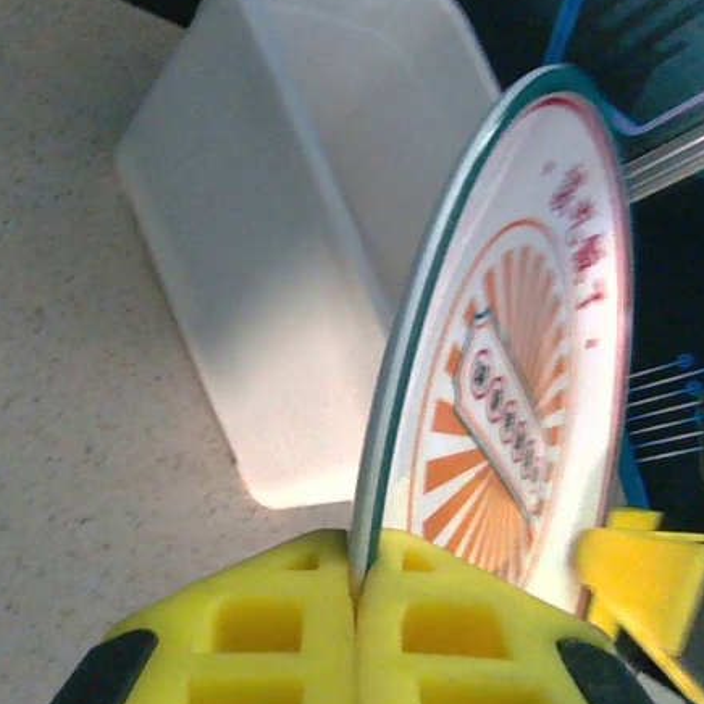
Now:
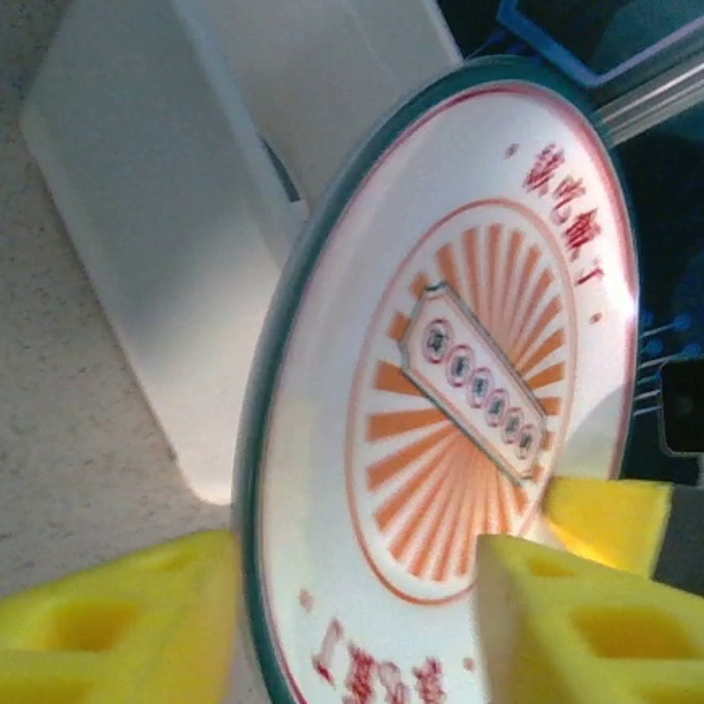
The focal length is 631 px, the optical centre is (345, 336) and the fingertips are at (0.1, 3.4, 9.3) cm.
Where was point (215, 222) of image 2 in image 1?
[290, 247]
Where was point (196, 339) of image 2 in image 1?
[264, 352]
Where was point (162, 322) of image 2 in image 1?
[234, 336]
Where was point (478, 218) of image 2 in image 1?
[514, 240]
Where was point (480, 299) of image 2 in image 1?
[511, 326]
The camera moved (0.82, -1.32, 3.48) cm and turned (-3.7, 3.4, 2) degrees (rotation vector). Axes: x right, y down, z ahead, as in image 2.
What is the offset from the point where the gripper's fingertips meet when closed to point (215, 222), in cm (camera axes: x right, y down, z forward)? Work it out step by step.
Match in image 1: (290, 247)
Lens distortion: small
Corrected for the turn = (290, 247) rotated by (3.7, -3.4, -2) degrees = (247, 207)
Parallax in x = 247 − 215 = 32 px
Pixels from centre = 247 − 345 = -98 px
Depth = (focal length × move right − pixels from centre × move ahead) ÷ parallax = (631 × 0.82 − (-98) × 3.48) ÷ 32 = (517.42 − (-341.04)) ÷ 32 = 858.46 ÷ 32 = 26.8 cm
Right of the camera = (x − centre x) × depth ÷ focal length = (215 − 345) × 26.8 ÷ 631 = -5.5 cm
Down from the camera = (y − centre y) × depth ÷ focal length = (222 − 336) × 26.8 ÷ 631 = -4.8 cm
Offset = (right, down, depth) − fingertips = (-5.5, -4.8, 26.8) − (0.1, 3.4, 9.3) = (-5.6, -8.2, 17.5) cm
Would the fingertips close on that exact spot? no
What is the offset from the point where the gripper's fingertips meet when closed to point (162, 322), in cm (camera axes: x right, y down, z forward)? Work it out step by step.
Match in image 1: (234, 336)
Lens distortion: small
Corrected for the turn = (234, 336) rotated by (3.7, -3.4, -2) degrees = (194, 300)
Parallax in x = 194 − 162 = 32 px
Pixels from centre = 194 − 345 = -151 px
Depth = (focal length × move right − pixels from centre × move ahead) ÷ parallax = (631 × 0.82 − (-151) × 3.48) ÷ 32 = (517.42 − (-525.48)) ÷ 32 = 1042.9 ÷ 32 = 32.6 cm
Right of the camera = (x − centre x) × depth ÷ focal length = (162 − 345) × 32.6 ÷ 631 = -9.5 cm
Down from the camera = (y − centre y) × depth ÷ focal length = (322 − 336) × 32.6 ÷ 631 = -0.7 cm
Offset = (right, down, depth) − fingertips = (-9.5, -0.7, 32.6) − (0.1, 3.4, 9.3) = (-9.6, -4.1, 23.3) cm
Would the fingertips close on that exact spot? no
